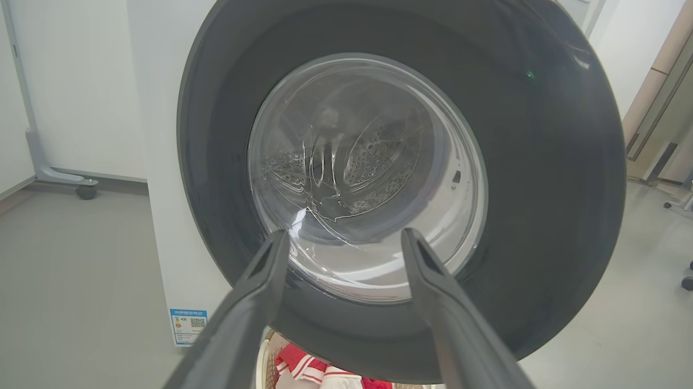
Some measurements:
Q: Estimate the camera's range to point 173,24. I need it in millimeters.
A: 257
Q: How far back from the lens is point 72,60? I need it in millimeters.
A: 668
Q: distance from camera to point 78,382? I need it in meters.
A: 0.434
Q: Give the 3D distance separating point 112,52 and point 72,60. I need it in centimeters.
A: 10.8
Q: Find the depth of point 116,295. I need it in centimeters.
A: 58.3
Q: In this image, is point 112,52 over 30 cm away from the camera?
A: yes
